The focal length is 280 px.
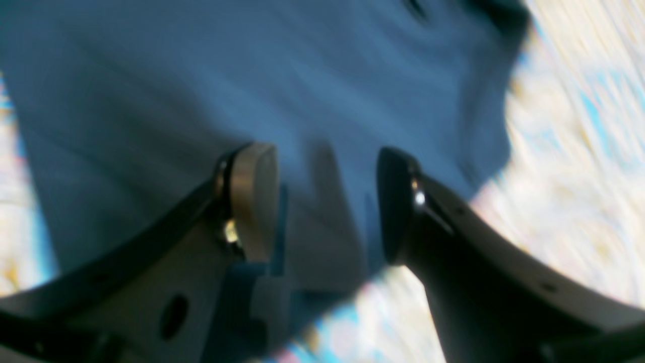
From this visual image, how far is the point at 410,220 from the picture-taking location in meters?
0.081

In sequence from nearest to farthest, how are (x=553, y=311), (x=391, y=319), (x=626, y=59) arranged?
(x=553, y=311) → (x=391, y=319) → (x=626, y=59)

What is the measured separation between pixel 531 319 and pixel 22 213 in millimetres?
213

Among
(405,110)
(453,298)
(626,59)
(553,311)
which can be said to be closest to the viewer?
(553,311)

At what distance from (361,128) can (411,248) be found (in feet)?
0.333

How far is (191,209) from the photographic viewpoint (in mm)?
77

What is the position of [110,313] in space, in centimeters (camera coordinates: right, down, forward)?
(-3.7, 2.3, 4.8)

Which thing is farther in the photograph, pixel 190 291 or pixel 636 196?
pixel 636 196

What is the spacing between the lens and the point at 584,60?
0.207m

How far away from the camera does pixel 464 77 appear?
19.0 cm

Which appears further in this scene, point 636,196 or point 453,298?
point 636,196

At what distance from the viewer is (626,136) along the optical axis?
197 mm

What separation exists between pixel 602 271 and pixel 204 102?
0.268m

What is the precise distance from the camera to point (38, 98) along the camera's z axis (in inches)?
5.80

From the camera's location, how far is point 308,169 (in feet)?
0.533

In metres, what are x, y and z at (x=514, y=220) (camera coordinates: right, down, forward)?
(0.121, 0.024, 0.173)

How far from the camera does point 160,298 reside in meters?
0.060

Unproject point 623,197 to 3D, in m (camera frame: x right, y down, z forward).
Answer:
(0.206, 0.011, 0.186)

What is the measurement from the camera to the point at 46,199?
0.141 metres

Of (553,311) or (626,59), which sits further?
(626,59)

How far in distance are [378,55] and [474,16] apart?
8.5 centimetres

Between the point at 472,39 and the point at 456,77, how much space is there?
1.39 inches

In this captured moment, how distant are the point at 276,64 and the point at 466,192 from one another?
144mm
